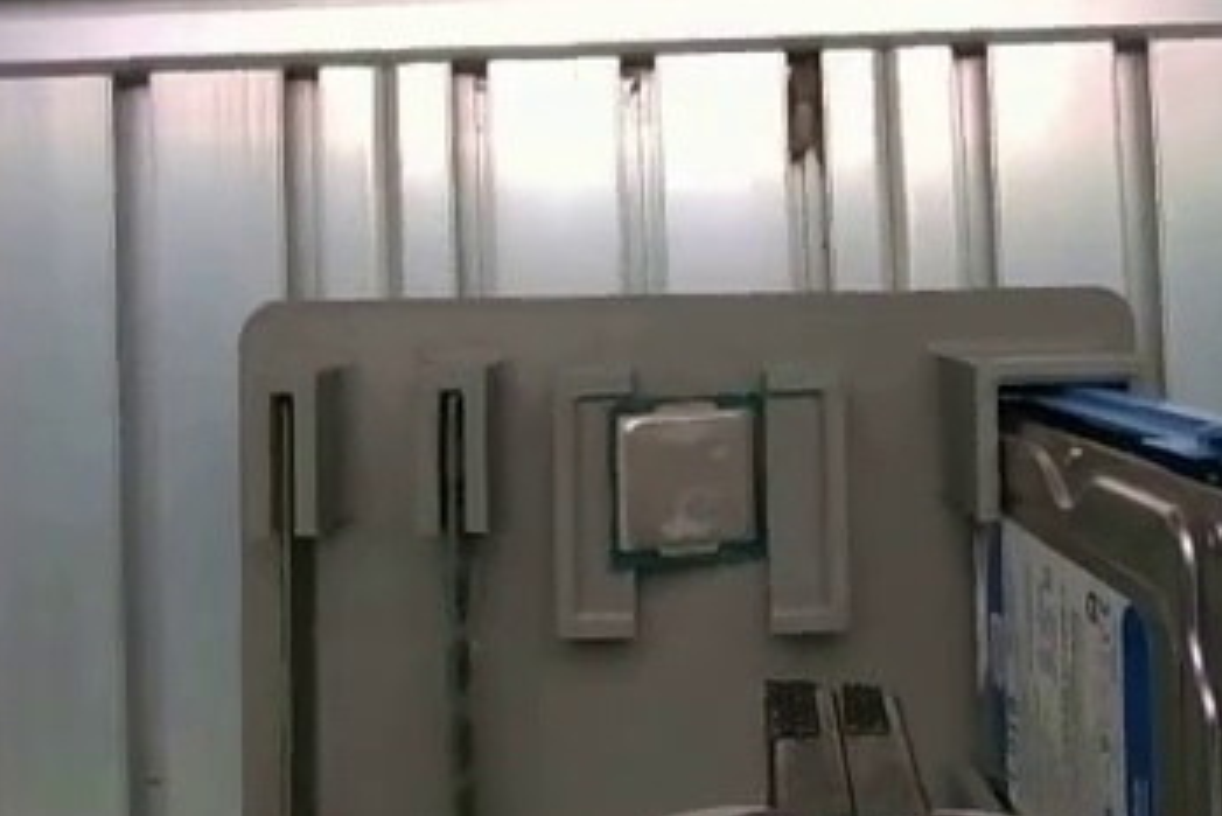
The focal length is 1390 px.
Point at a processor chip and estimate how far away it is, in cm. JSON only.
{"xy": [684, 481], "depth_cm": 30.9}
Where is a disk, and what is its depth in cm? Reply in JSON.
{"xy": [1185, 632], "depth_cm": 18.9}
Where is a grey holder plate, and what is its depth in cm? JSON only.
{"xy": [400, 351], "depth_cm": 31.7}
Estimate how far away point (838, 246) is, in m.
0.331
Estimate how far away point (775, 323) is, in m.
0.321
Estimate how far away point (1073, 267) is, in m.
0.334
